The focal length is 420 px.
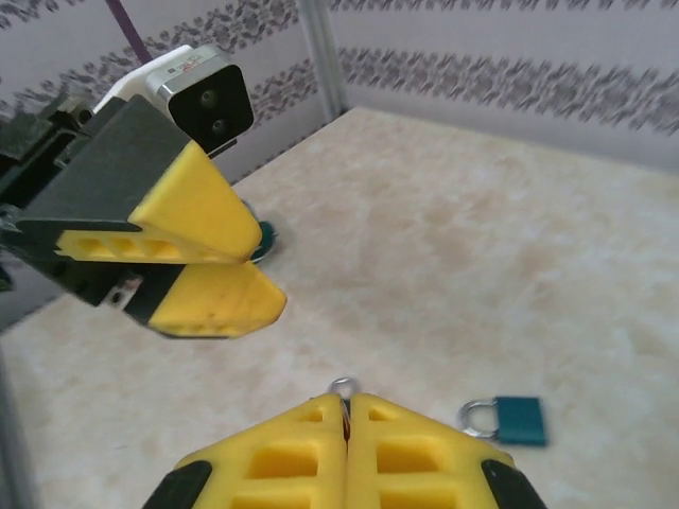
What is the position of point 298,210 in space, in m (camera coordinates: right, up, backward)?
(-0.060, 0.071, -0.613)

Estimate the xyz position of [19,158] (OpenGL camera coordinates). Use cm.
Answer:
(-10.7, 3.4, -13.8)

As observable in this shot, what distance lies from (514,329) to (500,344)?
2.1cm

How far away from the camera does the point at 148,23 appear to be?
0.604 m

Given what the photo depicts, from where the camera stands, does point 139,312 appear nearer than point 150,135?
No

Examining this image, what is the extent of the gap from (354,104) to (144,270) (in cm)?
73.3

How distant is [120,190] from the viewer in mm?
126

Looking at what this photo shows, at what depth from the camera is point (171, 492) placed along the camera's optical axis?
5.7cm

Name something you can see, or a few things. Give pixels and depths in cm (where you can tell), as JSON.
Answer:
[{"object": "key ring", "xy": [341, 385]}, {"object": "teal padlock", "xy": [507, 419], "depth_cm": 31.6}]

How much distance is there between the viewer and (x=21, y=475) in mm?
394

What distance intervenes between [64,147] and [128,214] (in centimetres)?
5.2

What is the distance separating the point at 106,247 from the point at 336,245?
1.332ft

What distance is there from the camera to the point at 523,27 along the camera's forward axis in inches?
21.08

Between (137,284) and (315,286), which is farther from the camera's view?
(315,286)

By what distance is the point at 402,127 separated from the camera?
28.58 inches

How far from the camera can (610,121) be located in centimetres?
52.3

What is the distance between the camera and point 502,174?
56.2cm
